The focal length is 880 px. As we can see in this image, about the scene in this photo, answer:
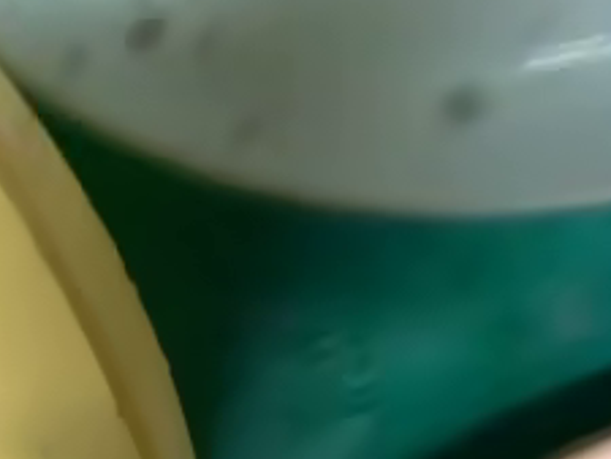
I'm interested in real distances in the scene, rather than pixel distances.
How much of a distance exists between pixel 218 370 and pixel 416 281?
32 millimetres

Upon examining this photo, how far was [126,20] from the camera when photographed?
12.0 cm

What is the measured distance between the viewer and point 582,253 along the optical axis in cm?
12.7

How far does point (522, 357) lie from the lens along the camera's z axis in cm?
13.0

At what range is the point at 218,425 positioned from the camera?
13.5cm

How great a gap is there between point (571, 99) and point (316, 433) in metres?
0.059

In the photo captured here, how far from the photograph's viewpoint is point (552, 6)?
0.119 meters

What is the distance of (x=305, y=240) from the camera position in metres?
0.129

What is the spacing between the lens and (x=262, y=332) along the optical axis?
0.431 ft

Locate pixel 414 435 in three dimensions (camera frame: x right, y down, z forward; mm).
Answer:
(16, 31, 133)

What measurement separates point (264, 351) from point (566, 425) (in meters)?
0.045

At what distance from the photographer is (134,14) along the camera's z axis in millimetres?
120

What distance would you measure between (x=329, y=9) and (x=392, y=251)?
3.5 centimetres

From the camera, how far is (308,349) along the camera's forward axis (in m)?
0.132

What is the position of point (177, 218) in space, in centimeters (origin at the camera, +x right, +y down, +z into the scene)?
(-1.9, -0.2, 12.9)

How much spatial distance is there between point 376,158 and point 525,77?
0.022 m

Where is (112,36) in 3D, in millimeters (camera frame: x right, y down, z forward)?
(-27, -26, 120)

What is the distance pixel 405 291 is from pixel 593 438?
3.5 cm
